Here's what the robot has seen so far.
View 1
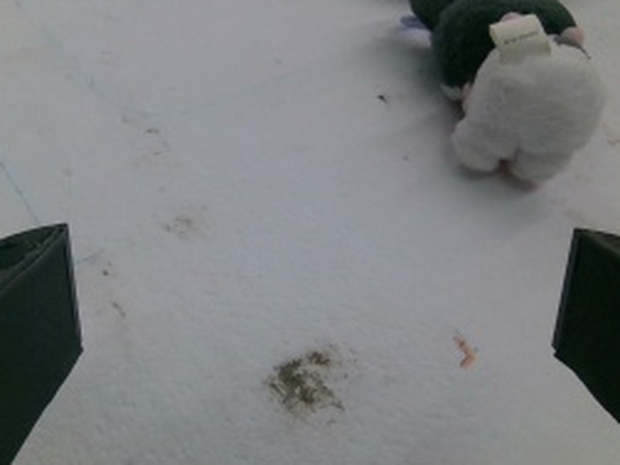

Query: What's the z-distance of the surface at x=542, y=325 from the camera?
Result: 19.2 cm
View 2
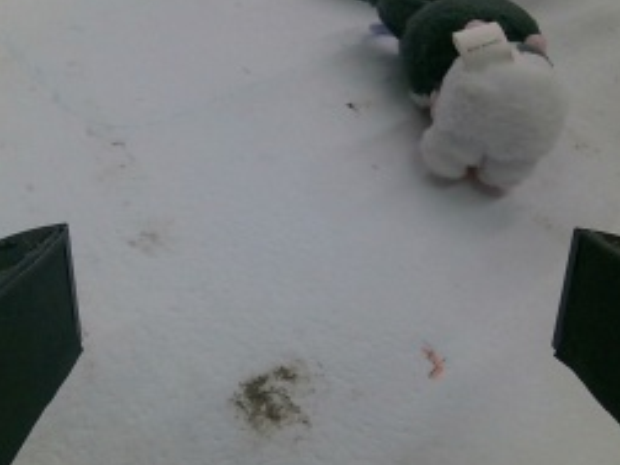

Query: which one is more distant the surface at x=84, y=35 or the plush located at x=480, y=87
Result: the surface at x=84, y=35
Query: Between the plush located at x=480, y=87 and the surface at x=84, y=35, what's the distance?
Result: 20.0 cm
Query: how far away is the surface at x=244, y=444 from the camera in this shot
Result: 14.8 cm
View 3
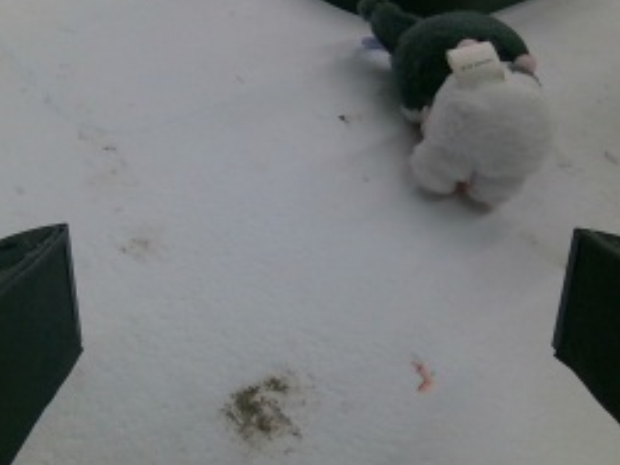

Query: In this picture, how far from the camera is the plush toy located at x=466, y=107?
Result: 20.9 cm
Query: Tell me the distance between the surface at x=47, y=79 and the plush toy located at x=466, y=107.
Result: 18.6 cm
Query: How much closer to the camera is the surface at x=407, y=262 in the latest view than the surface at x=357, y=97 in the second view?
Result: 6.0 cm
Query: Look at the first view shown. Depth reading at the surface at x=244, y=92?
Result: 25.2 cm
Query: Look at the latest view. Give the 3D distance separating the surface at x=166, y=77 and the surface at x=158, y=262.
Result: 11.7 cm
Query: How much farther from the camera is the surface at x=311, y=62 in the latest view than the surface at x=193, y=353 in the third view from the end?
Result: 13.6 cm
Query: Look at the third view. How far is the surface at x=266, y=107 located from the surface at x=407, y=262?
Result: 10.5 cm
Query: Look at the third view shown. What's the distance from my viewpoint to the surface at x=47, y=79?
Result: 23.8 cm
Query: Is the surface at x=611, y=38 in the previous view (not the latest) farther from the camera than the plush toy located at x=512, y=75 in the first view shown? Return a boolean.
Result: true
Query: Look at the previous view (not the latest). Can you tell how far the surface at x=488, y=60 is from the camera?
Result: 20.6 cm
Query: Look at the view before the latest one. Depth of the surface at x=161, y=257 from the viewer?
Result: 18.4 cm
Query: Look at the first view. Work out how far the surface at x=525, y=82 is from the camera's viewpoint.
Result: 20.5 cm
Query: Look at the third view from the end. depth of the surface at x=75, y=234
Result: 18.1 cm
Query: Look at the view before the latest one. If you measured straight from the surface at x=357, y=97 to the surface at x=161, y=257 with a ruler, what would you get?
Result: 13.9 cm
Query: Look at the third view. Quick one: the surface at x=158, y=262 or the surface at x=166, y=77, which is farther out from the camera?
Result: the surface at x=166, y=77
